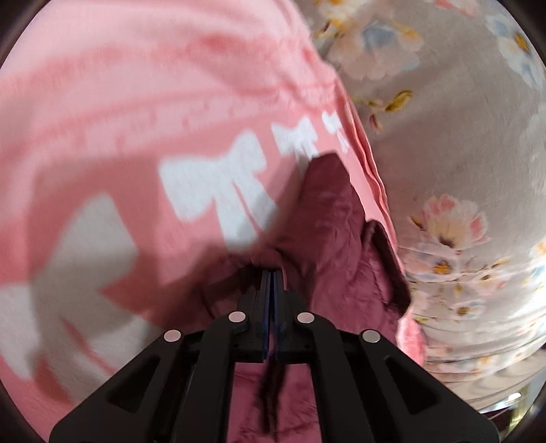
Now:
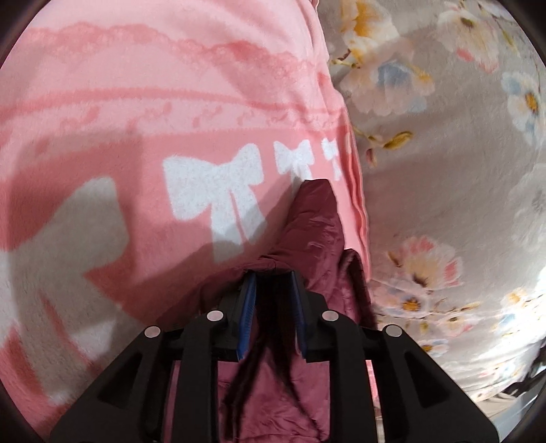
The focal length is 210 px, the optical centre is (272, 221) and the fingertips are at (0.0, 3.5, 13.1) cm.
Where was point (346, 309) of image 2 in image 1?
[377, 282]
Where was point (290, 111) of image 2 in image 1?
[281, 92]
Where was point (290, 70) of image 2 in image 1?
[270, 52]
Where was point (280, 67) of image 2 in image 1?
[259, 51]
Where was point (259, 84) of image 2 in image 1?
[243, 72]
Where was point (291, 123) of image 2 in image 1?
[285, 103]
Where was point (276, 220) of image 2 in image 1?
[288, 203]
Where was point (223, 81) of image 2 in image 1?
[204, 77]
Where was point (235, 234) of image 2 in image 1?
[247, 224]
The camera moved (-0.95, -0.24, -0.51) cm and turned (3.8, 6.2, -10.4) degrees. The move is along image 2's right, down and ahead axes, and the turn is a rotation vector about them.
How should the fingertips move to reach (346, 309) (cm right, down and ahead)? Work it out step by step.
Same point in image 1: (377, 282)
Lens distortion: too large to triangulate
Depth ≈ 27.5 cm
Right of the camera ≈ 10.8 cm
Down from the camera ≈ 13.0 cm
From the fingertips = (right, down, depth) - fingertips = (10.8, 13.0, 27.5) - (0.0, 3.5, 13.1) = (10.8, 9.5, 14.4) cm
Between the fingers? no
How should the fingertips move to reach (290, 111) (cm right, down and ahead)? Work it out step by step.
Same point in image 1: (281, 92)
Lens distortion: too large to triangulate
Depth ≈ 25.8 cm
Right of the camera ≈ 2.4 cm
Down from the camera ≈ -14.9 cm
From the fingertips = (right, down, depth) - fingertips = (2.4, -14.9, 25.8) - (0.0, 3.5, 13.1) = (2.4, -18.4, 12.7) cm
Between the fingers? no
